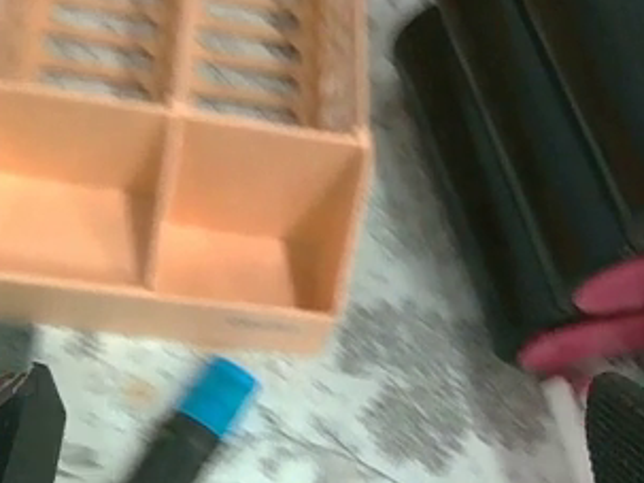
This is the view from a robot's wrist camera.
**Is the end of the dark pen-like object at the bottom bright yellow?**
No, it's bright blue.

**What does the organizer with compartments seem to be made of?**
It seems to be made of plastic.

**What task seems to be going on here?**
Possibly sorting items into an organizer

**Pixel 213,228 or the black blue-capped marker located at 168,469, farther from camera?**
Pixel 213,228, it's more distant.

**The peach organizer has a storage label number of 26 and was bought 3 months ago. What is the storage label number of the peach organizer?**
26

